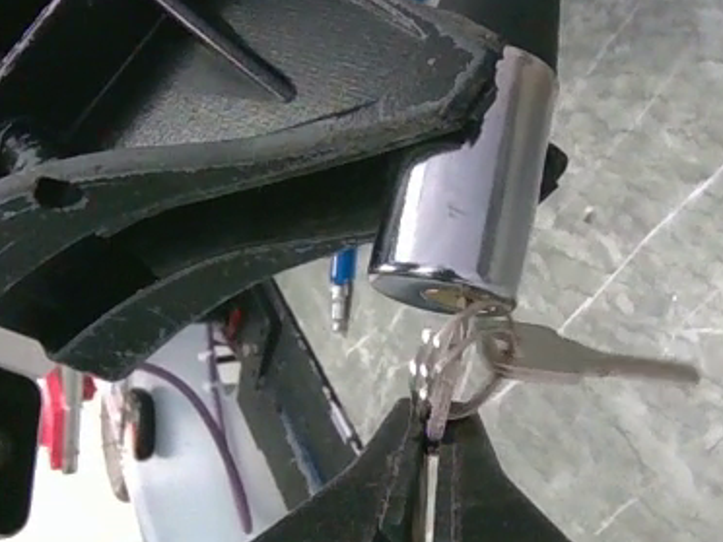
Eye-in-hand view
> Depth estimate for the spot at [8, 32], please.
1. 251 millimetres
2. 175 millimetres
2
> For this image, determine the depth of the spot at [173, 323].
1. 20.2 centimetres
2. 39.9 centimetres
1
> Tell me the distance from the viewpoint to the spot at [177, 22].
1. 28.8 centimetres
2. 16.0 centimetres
2
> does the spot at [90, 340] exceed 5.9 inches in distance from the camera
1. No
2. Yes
2
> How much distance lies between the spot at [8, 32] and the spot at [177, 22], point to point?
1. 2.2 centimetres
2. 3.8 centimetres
2
